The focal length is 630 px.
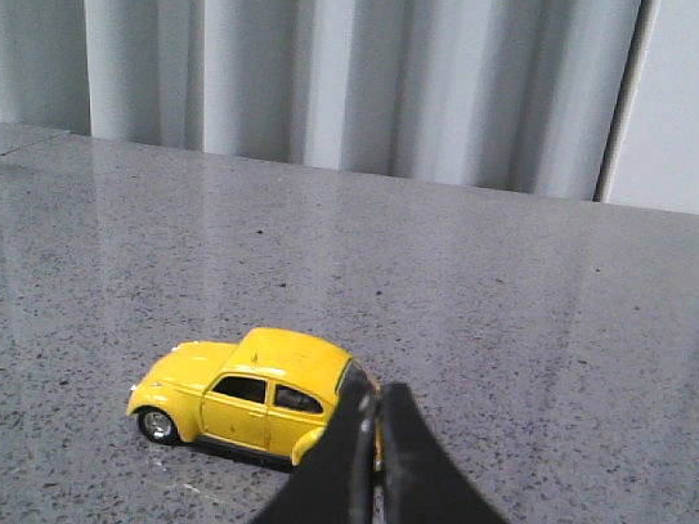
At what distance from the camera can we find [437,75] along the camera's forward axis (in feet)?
2.120

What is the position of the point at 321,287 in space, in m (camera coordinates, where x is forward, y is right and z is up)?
(0.395, -0.018, -0.016)

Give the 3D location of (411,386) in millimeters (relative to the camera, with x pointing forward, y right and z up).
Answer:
(302, 30, -60)

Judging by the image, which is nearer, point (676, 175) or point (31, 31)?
point (676, 175)

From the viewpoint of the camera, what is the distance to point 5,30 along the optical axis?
66.5 centimetres

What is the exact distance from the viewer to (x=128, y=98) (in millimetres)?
681

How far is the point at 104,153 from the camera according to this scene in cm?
62.6

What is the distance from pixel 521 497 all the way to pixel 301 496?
0.618 feet

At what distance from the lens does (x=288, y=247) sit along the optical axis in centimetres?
45.1

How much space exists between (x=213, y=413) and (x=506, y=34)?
19.73 inches

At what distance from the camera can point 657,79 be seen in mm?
595

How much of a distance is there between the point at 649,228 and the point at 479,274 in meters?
0.234

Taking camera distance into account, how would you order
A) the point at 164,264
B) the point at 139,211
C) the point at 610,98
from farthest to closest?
the point at 610,98
the point at 139,211
the point at 164,264

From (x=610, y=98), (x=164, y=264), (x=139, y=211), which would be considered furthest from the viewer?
(x=610, y=98)

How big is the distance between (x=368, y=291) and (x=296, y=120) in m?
0.346

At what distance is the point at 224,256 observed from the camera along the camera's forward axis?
1.397ft

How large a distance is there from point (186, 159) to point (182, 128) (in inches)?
3.21

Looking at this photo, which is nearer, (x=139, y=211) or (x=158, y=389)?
(x=158, y=389)

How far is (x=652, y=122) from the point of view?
0.610 m

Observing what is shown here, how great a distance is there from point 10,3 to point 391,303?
21.32 inches

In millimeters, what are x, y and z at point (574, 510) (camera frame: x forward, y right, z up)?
(236, 85, -93)

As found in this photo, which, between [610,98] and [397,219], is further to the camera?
[610,98]

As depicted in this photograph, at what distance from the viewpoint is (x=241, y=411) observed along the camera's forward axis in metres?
0.238
